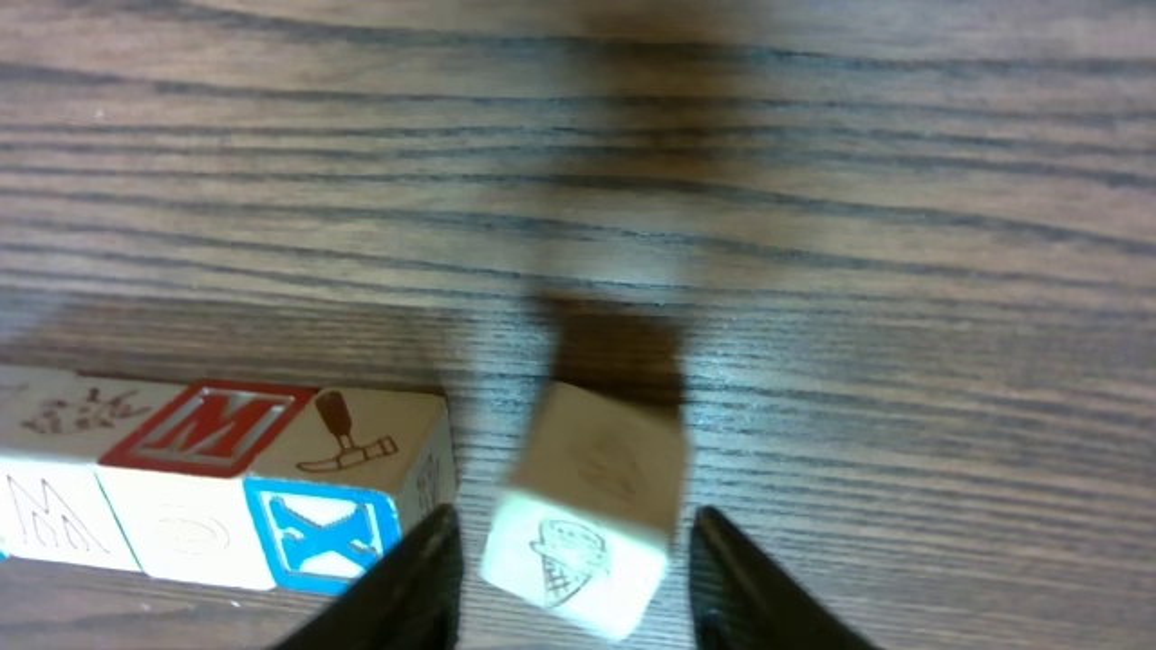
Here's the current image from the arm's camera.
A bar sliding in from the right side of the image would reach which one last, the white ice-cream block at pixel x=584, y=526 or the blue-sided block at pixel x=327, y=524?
the blue-sided block
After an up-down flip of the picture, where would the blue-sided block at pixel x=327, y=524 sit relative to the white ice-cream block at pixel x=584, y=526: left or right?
left
